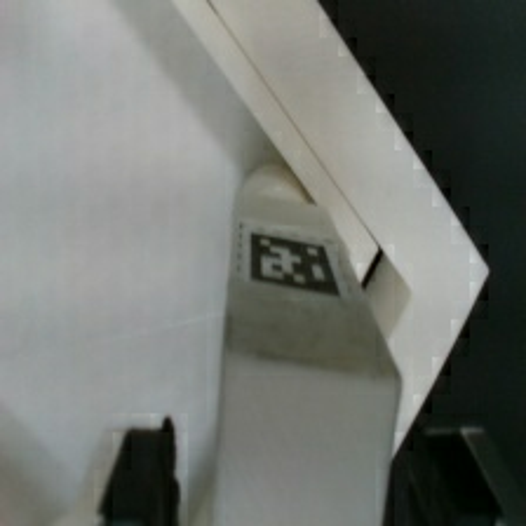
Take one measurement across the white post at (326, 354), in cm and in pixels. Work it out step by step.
True size: about 2.9 cm
Edge pixels: (226, 342), (394, 363)
Size in pixels = sqrt((394 - 226)^2 + (363 - 342)^2) = 169 px
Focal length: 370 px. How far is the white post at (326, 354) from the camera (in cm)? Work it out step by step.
Distance from the camera = focal length * true size / size in pixels = 370 * 2.9 / 169 = 6.3 cm
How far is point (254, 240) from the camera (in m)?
0.09
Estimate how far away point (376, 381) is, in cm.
6.0
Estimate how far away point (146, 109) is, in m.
0.14
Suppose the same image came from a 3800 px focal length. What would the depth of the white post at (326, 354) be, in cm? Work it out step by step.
Distance from the camera = focal length * true size / size in pixels = 3800 * 2.9 / 169 = 65.2 cm
